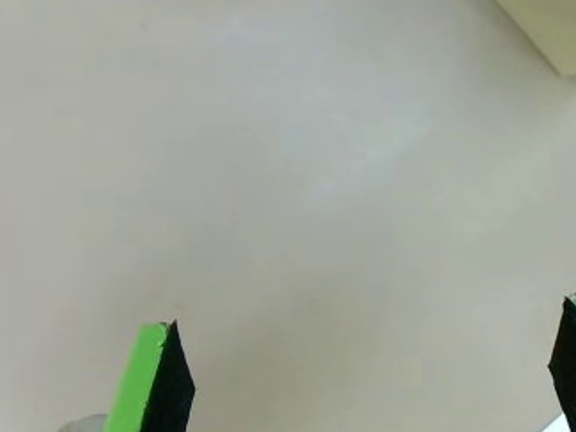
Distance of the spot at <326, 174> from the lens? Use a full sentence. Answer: In camera coordinates, the spot at <326, 174> has a depth of 0.356 m.
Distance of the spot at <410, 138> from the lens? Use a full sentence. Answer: In camera coordinates, the spot at <410, 138> has a depth of 0.358 m.
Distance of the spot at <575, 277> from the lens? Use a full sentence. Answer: In camera coordinates, the spot at <575, 277> has a depth of 0.374 m.
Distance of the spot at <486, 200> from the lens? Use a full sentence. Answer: In camera coordinates, the spot at <486, 200> has a depth of 0.364 m.
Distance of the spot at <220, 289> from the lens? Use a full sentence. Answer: In camera coordinates, the spot at <220, 289> has a depth of 0.357 m.
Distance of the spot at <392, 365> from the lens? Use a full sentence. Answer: In camera coordinates, the spot at <392, 365> has a depth of 0.369 m.
